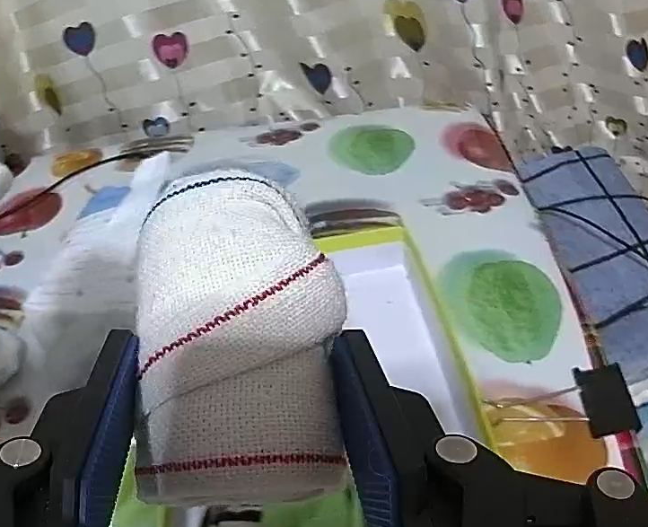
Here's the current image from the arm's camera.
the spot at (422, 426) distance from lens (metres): 0.092
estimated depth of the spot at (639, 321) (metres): 0.562
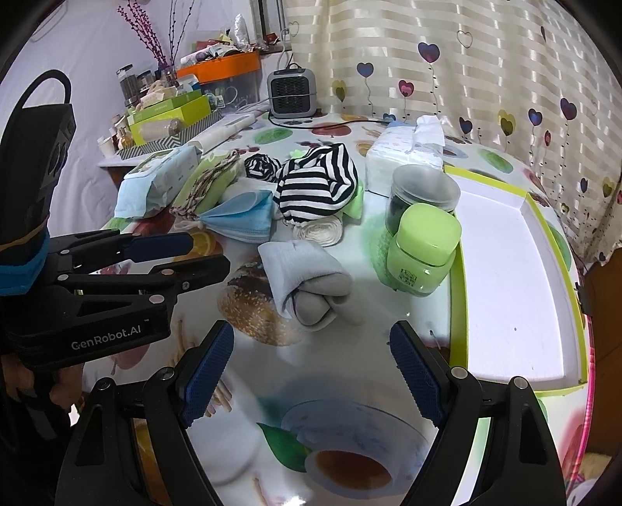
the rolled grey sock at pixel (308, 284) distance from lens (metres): 0.157
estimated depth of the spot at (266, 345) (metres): 0.174
